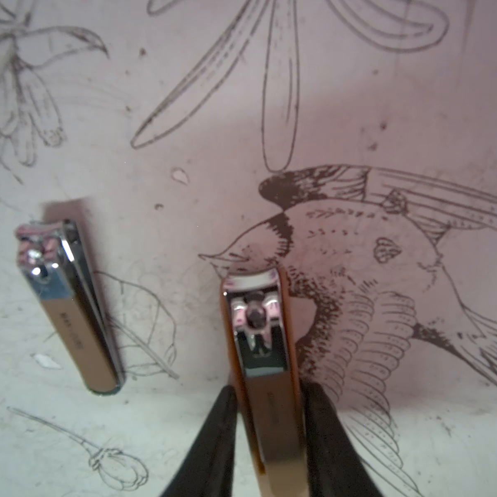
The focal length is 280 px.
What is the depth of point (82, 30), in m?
0.067
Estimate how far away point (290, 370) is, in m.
0.084
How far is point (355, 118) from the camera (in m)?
0.071
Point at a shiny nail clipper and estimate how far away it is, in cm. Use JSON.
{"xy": [51, 257], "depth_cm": 7.5}
